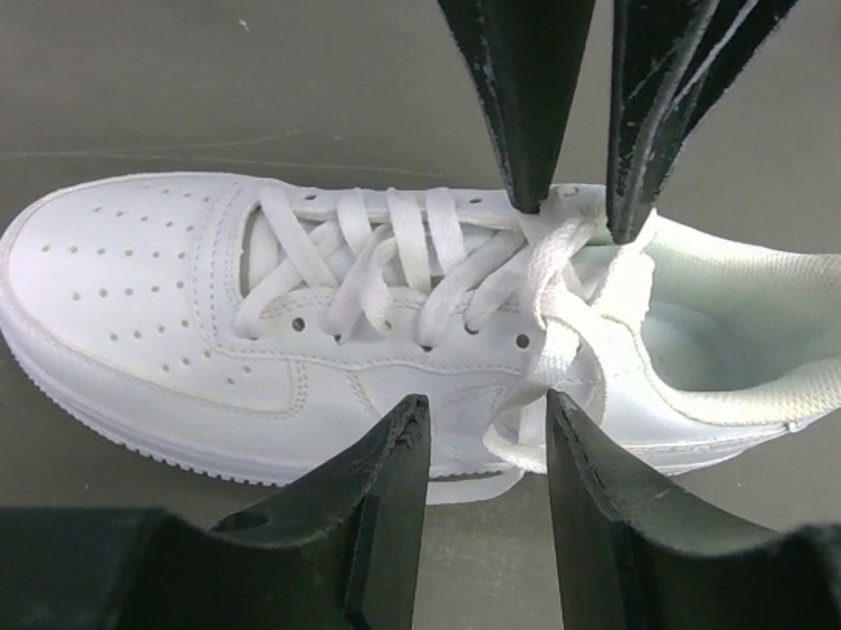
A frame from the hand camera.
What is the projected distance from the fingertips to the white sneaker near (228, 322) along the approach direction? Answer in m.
Close to 0.032m.
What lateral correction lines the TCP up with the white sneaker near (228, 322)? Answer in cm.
About 7.5cm left.
